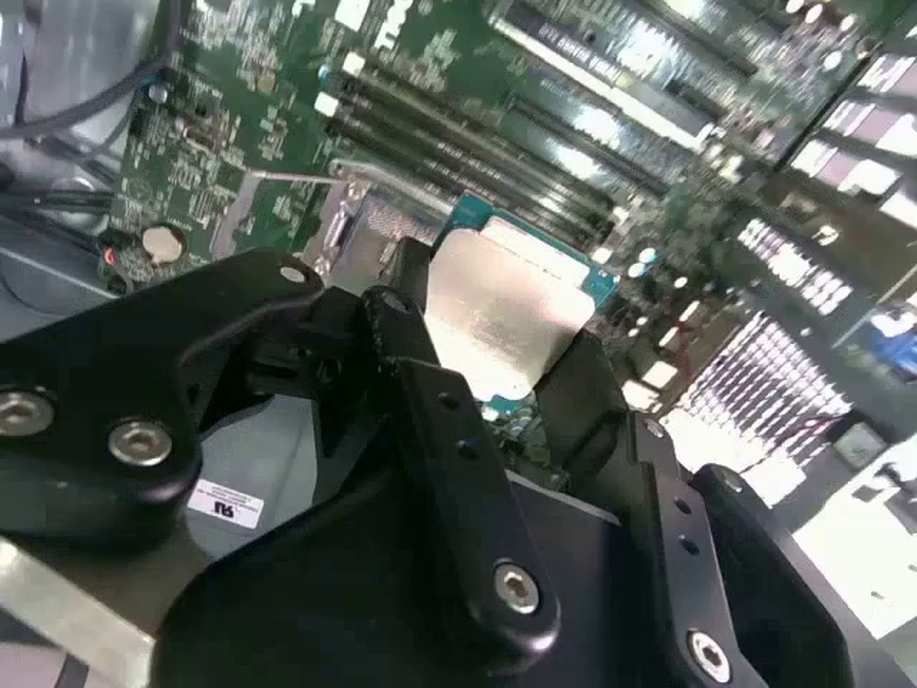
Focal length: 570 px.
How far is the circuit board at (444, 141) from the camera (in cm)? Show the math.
Real size ≈ 35.7 cm
Opposite edges: (129, 141), (793, 141)
Apparent size = 793 − 129 = 664 px
Distance from the camera = focal length × real size / apparent size = 570 × 35.7 / 664 = 30.6 cm
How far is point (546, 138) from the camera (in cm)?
29.9
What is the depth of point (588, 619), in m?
0.071
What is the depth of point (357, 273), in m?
0.337
